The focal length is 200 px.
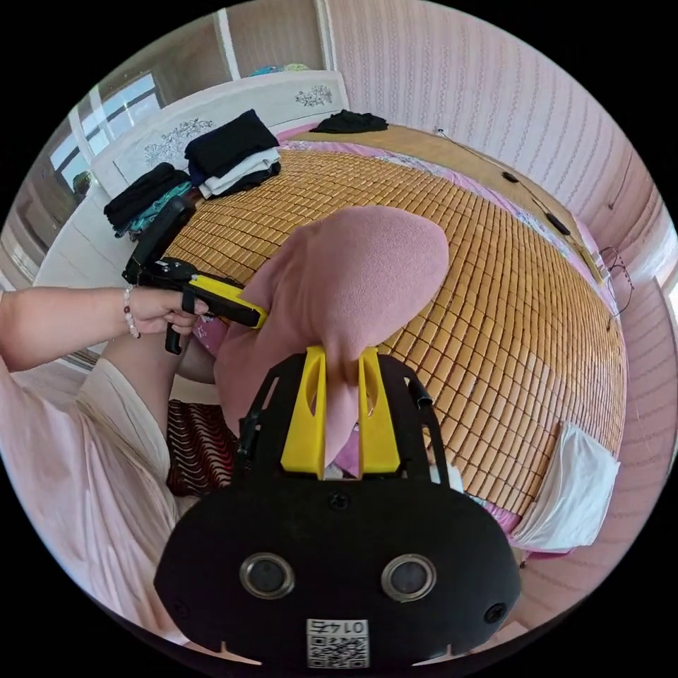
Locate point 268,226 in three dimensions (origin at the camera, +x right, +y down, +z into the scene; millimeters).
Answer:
(-194, -323, 458)

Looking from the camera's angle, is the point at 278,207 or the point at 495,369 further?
the point at 278,207

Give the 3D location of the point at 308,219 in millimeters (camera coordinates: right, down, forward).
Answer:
(-84, -339, 464)

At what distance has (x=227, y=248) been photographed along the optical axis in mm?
441

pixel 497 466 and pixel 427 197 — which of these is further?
pixel 427 197

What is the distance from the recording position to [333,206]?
0.483 meters

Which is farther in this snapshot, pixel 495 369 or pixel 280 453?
pixel 495 369

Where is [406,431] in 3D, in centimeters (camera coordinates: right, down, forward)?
(2.5, 3.2, 6.8)

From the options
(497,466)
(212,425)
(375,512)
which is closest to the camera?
(375,512)

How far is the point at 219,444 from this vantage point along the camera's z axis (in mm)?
353

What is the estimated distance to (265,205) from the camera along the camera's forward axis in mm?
510

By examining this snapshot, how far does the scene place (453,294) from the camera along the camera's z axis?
36.4 centimetres

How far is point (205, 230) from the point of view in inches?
19.20

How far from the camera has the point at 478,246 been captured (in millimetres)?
417

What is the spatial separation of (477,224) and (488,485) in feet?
2.237

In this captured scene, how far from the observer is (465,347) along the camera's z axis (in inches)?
12.74

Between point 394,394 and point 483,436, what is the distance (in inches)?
12.62

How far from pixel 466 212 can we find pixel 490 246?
157mm

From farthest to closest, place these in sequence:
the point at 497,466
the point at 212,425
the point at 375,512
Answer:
the point at 212,425 > the point at 497,466 > the point at 375,512

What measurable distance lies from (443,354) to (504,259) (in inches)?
15.26

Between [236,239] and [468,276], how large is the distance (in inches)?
23.42

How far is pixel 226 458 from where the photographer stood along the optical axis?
0.337 meters

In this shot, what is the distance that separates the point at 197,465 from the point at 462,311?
1.990ft
